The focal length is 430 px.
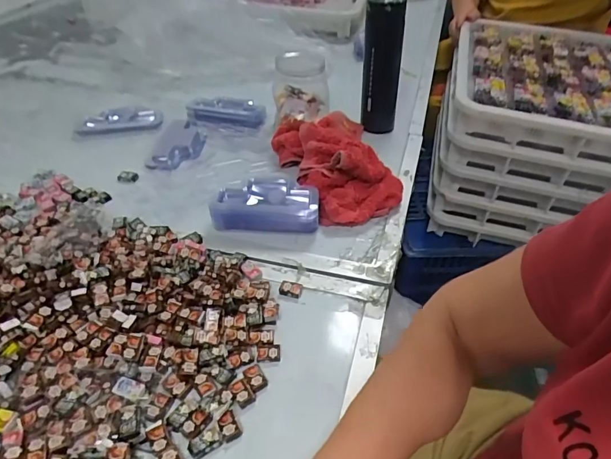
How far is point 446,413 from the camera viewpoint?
12.54 inches

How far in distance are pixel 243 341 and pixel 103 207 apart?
296mm

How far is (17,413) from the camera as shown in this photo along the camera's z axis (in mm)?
403

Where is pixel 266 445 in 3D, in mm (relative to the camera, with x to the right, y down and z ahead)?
(-35, 198, 402)

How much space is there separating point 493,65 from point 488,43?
5.74 inches

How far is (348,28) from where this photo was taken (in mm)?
1202

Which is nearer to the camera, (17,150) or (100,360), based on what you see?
(100,360)

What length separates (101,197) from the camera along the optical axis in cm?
63.1

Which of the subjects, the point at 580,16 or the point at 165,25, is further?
the point at 580,16

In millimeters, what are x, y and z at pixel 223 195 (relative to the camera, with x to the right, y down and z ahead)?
(-109, -46, 594)

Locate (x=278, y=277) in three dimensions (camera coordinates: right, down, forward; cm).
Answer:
(-3.2, 5.9, 53.9)

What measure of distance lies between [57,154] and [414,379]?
0.647 m

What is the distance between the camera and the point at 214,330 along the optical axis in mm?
471

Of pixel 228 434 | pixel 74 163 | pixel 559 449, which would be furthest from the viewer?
pixel 74 163

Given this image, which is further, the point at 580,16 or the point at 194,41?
the point at 580,16

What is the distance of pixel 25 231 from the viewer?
22.82 inches

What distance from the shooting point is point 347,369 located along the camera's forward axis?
454 mm

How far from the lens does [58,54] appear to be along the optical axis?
0.965 m

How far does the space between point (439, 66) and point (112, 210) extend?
102.5cm

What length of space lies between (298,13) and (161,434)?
39.09 inches

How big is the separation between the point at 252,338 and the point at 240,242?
0.158 metres

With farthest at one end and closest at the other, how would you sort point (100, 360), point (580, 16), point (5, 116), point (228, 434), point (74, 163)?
1. point (580, 16)
2. point (5, 116)
3. point (74, 163)
4. point (100, 360)
5. point (228, 434)

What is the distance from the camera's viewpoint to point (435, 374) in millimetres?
321
